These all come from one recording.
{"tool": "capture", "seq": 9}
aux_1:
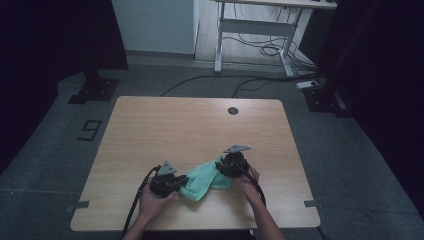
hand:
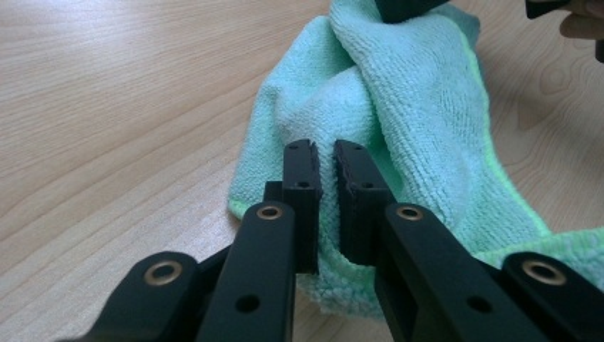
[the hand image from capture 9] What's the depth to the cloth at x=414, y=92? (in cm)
Looking through the camera, the cloth at x=414, y=92 is about 12.9 centimeters away.

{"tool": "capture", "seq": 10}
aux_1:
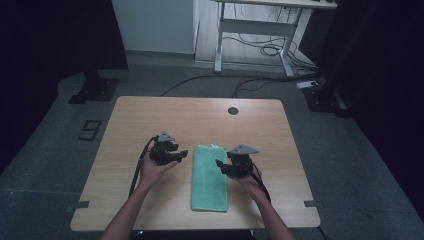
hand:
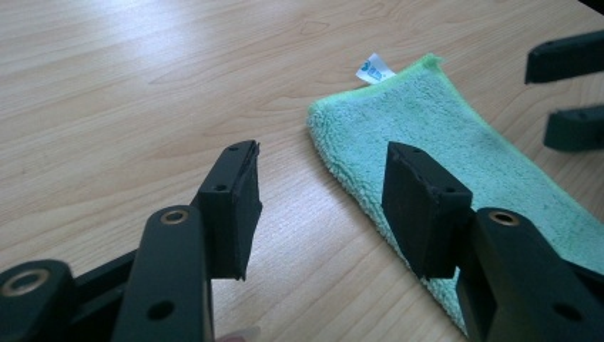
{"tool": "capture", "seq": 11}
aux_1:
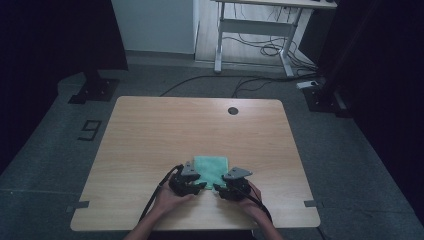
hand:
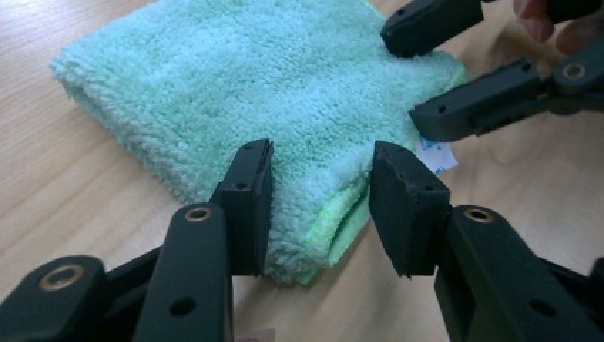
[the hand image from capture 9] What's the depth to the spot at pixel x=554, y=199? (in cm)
The z-distance from the camera to the spot at pixel x=554, y=199 is 17.6 centimeters.

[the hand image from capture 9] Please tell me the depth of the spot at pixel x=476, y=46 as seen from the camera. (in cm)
The camera is separated from the spot at pixel x=476, y=46 by 24.7 centimeters.

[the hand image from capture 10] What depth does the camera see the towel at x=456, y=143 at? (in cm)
The towel at x=456, y=143 lies at roughly 20.7 centimeters from the camera.

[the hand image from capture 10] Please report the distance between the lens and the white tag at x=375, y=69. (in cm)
Along the camera's viewing axis, the white tag at x=375, y=69 is 22.3 centimeters out.

